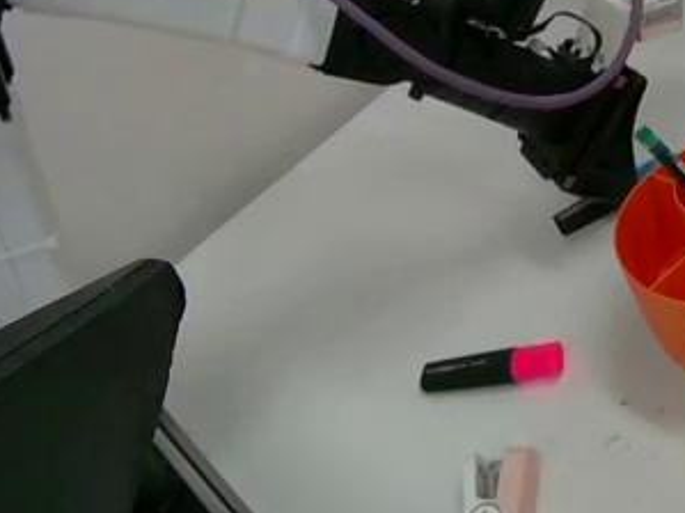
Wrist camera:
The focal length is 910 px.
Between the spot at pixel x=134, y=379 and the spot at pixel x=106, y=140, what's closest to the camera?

the spot at pixel x=134, y=379

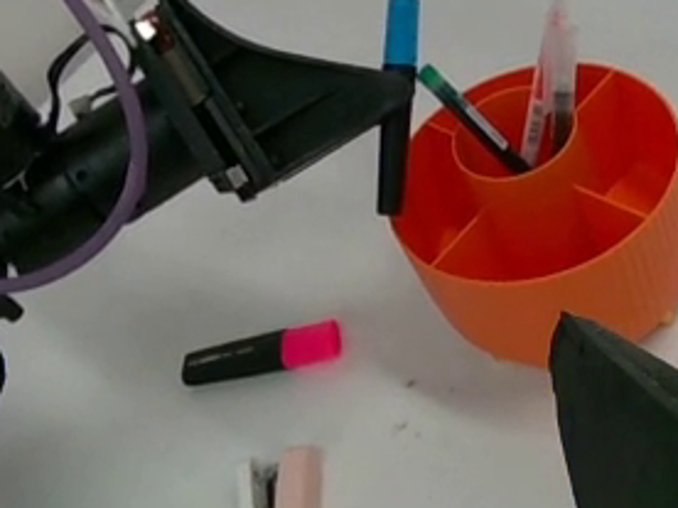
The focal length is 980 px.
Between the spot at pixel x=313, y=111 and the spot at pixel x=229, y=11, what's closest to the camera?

the spot at pixel x=313, y=111

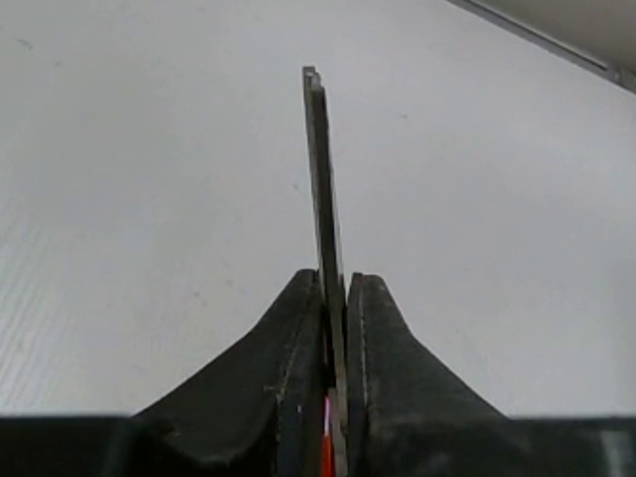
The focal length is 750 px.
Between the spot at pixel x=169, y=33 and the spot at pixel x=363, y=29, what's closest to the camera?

the spot at pixel x=169, y=33

